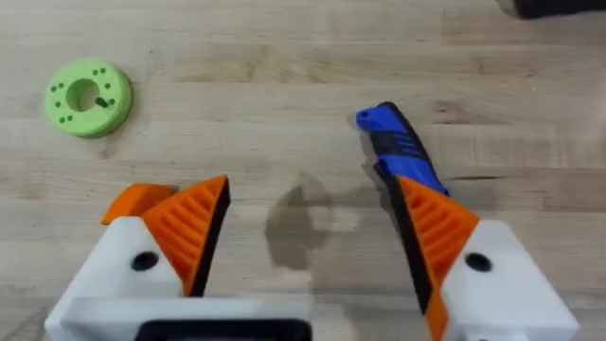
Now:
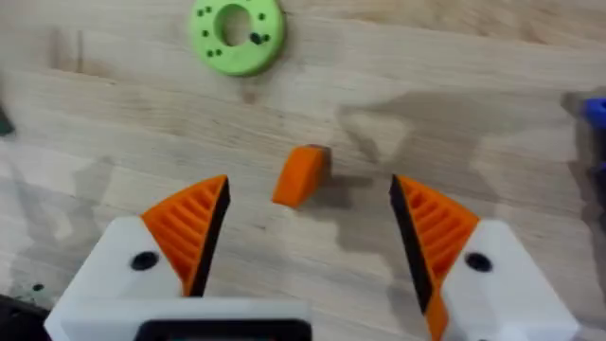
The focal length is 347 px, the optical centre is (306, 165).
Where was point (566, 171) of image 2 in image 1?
[362, 171]
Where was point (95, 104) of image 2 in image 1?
out of view
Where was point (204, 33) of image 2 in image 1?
[57, 104]
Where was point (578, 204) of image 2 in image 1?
[376, 195]
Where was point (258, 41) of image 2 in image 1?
[105, 104]
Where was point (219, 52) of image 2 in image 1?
[70, 118]
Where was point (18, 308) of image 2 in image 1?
out of view
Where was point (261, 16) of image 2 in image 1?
[107, 85]
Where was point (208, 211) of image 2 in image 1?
on the gripper
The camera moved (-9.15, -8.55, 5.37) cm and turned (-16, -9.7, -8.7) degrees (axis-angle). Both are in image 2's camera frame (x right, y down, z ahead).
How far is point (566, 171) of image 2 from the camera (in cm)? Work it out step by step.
Same point in image 1: (362, 171)
Lens distortion: small
Without the rotation = (362, 171) rotated by (16, 9.7, 8.7) degrees = (434, 84)
Shift in x = 434 - 566 = -132 px
Pixels from centre = 434 - 306 = 128 px
Depth = (focal length * move right - pixels from centre * move ahead) / shift = (347 * (-9.15) - 128 * 5.37) / (-132) = (-3175.05 - 687.36) / (-132) = -3862.41 / (-132) = 29.3 cm
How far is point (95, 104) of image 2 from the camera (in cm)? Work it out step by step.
Same point in image 1: out of view, so can't triangulate
Depth by eye ≈ 38.1 cm
